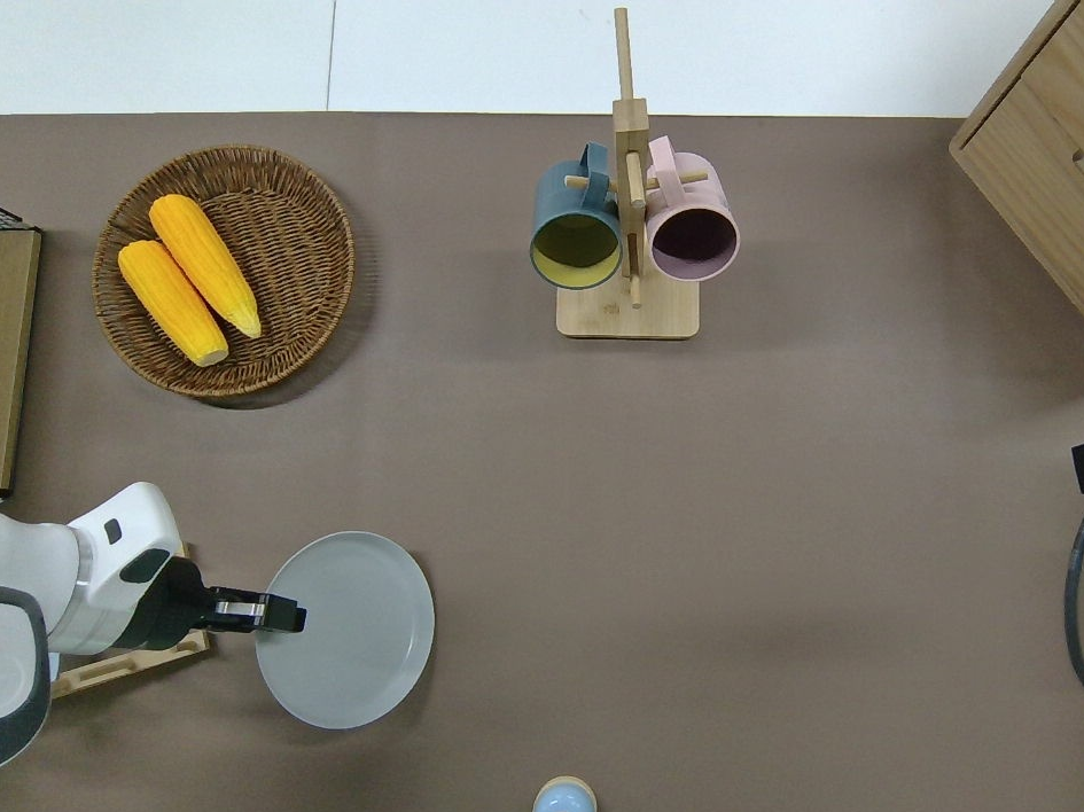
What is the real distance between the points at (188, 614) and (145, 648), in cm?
3.9
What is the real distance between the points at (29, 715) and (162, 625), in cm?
13.4
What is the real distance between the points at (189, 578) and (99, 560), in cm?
7.8
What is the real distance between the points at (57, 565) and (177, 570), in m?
0.093
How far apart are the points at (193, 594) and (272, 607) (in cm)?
6.2
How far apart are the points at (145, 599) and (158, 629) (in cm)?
2.7
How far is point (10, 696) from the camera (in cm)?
46.7
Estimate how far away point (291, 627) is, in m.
0.736
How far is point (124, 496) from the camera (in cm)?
58.7
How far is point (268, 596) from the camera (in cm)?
65.9
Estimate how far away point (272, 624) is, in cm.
67.1
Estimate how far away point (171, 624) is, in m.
0.612
